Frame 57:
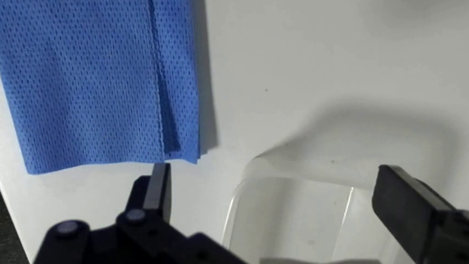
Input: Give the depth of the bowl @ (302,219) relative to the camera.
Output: ~32.2 centimetres
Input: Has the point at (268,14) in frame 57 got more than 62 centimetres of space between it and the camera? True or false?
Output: false
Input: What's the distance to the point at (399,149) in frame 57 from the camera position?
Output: ~30.4 centimetres
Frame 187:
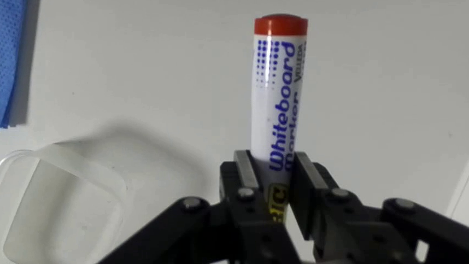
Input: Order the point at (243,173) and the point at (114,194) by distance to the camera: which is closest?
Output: the point at (243,173)
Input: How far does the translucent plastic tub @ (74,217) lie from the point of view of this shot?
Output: ~36.7 centimetres
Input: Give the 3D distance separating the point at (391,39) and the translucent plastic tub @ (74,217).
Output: ~31.6 centimetres
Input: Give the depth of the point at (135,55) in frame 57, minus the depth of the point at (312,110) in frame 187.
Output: -7.7 centimetres
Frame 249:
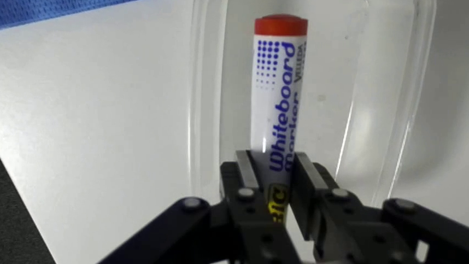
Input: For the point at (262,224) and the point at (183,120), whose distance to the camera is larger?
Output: the point at (183,120)
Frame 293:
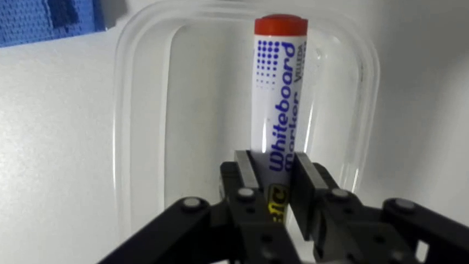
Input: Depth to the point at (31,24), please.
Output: ~21.1 centimetres
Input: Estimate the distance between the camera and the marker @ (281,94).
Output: ~15.0 centimetres
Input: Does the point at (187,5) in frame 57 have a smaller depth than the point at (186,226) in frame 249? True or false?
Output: false
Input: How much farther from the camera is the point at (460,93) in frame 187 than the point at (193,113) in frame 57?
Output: 5.9 centimetres
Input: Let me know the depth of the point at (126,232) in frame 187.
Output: ~37.4 centimetres
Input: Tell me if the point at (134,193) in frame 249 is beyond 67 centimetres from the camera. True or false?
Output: false
